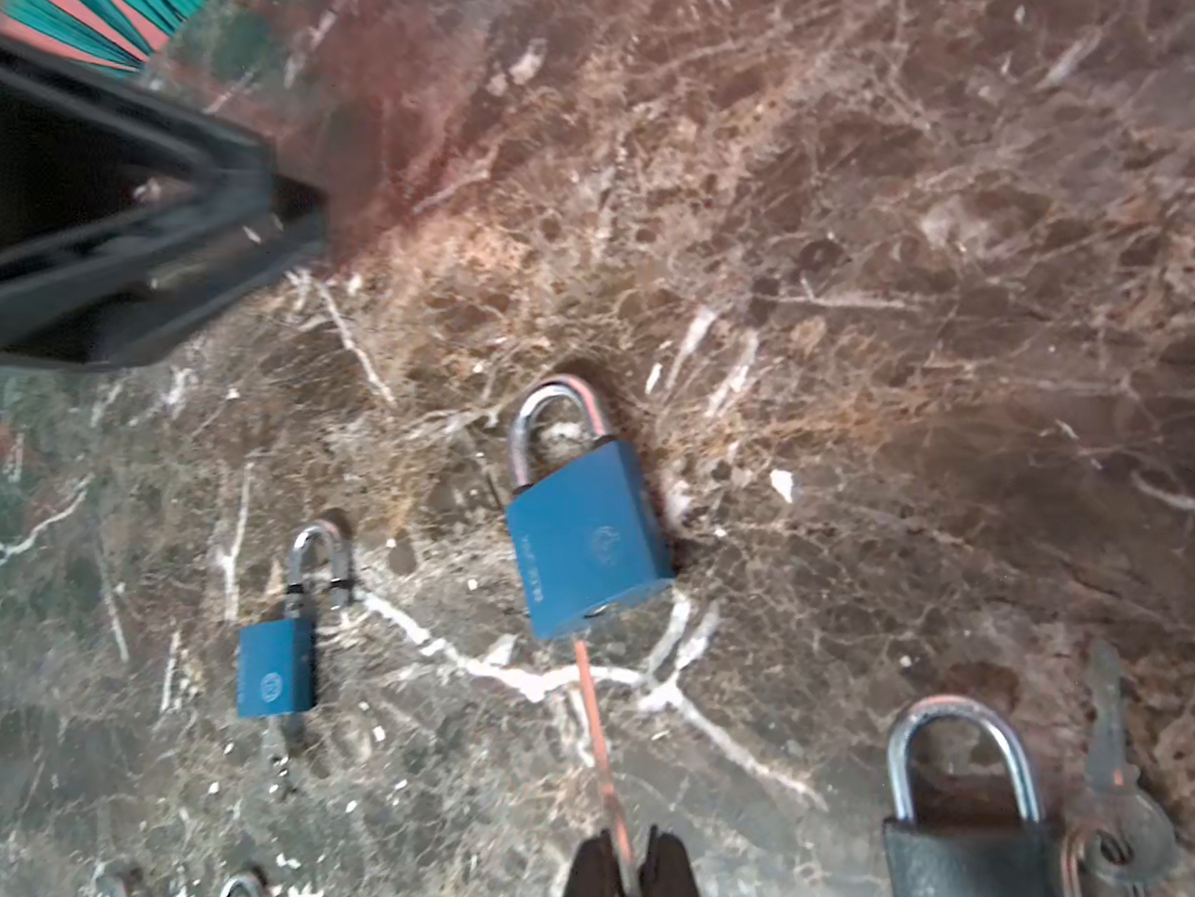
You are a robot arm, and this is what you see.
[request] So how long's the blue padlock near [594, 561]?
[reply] 0.069m.
